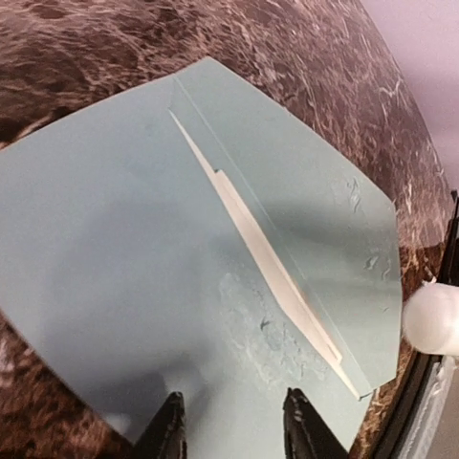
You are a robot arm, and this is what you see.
To line the hand up with the small white cap at column 446, row 317, how far left or right, and how far up or down, in centimetres? Reply in plain English. Translate 5.7 cm right and 3.5 cm up.
I want to know how far the small white cap at column 446, row 317 is from the camera. [centimetres] Reply in plain English. Looks like 7.4 cm.
